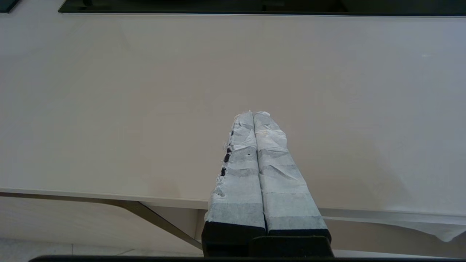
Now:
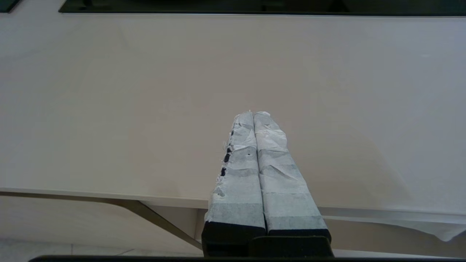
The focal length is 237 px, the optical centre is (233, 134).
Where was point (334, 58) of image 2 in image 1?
[335, 58]
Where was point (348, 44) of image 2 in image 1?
[349, 44]
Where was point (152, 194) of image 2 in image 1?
[152, 195]
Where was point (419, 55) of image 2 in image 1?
[420, 56]
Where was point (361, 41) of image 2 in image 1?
[362, 41]
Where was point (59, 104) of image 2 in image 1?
[59, 105]
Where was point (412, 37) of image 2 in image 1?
[413, 37]
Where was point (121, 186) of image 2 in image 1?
[121, 187]
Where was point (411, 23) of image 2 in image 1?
[412, 23]
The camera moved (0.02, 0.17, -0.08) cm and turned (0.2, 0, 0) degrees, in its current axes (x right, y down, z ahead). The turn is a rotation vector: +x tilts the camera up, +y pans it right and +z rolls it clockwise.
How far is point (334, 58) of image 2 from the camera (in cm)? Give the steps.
In image 1: (335, 58)
Lens distortion: small
With the camera's turn undone = (335, 58) rotated by (-0.2, 0, 0) degrees = (335, 59)
Shift in x = 335 - 334 = 1 px, too small to triangulate
Estimated depth: about 30.5 cm
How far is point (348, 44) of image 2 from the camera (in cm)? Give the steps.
In image 1: (349, 44)
Lens distortion: small
With the camera's turn undone = (349, 44) rotated by (-0.2, 0, 0) degrees = (349, 45)
Shift in x = 349 - 348 = 1 px, too small to triangulate
Estimated depth: about 31.8 cm
